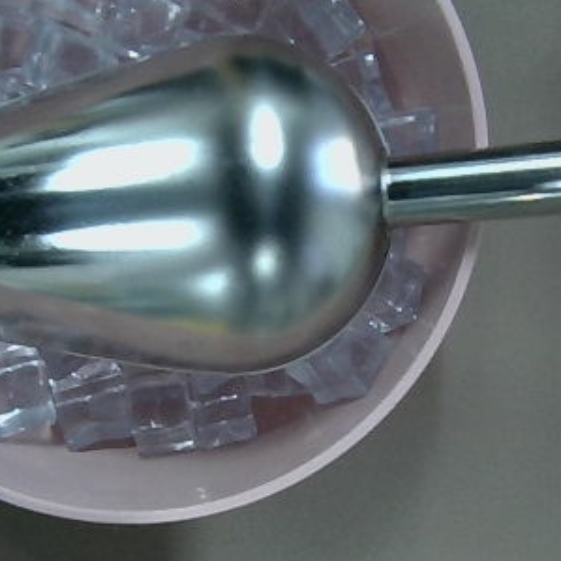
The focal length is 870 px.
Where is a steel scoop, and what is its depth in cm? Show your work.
Pixel: (190, 207)
Edge pixels: (278, 45), (362, 302)
Apparent size = √((362 - 278)² + (302 - 45)²) = 270 px
Real size ≈ 7.2 cm
Distance = focal length × real size / apparent size = 870 × 7.2 / 270 = 23.2 cm
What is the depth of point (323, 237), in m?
0.230
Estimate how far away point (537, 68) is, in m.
0.337
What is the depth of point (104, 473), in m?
0.278
